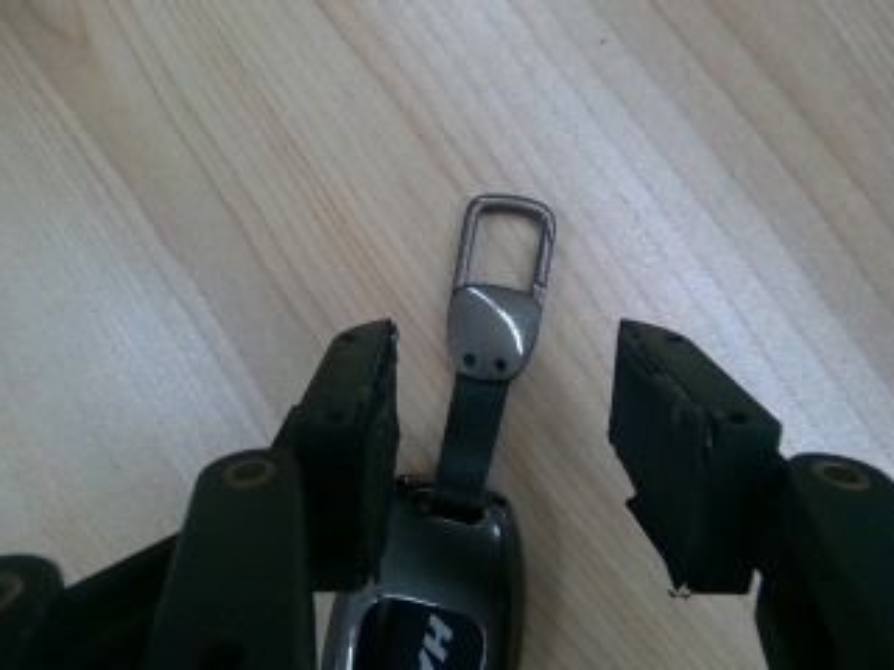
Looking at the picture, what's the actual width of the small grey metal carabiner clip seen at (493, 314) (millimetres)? Around 20 mm
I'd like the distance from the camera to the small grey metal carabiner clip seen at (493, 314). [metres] Around 0.134 m
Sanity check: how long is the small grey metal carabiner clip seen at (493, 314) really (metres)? Around 0.042 m
